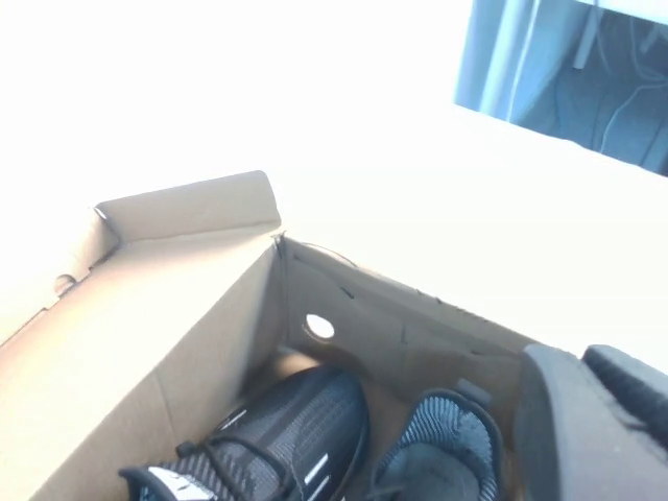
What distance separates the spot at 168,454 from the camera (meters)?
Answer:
0.411 meters, roughly.
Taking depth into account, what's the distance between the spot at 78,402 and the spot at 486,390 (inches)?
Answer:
Estimated: 9.9 inches.
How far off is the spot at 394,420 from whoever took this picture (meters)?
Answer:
The camera is 0.464 meters from the spot at 394,420.
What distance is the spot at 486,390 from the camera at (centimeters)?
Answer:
Its depth is about 41.5 centimeters.
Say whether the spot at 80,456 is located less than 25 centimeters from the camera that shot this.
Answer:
no
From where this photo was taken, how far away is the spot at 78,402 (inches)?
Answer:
Estimated at 14.4 inches.
